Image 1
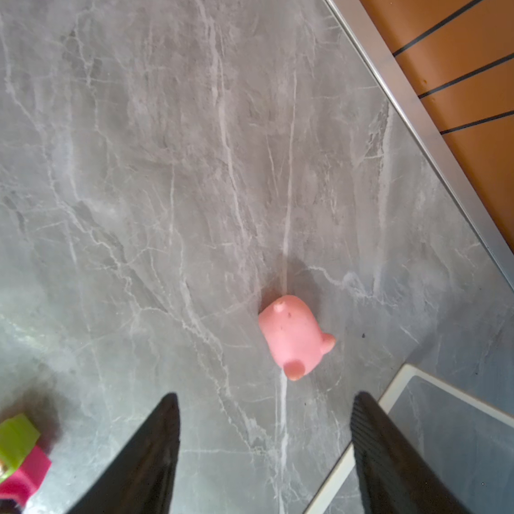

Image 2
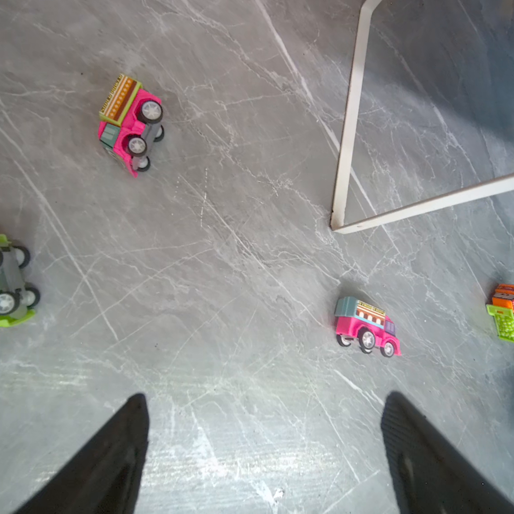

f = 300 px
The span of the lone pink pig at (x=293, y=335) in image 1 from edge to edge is 40 millimeters.
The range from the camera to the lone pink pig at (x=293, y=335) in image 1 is 158 millimeters.
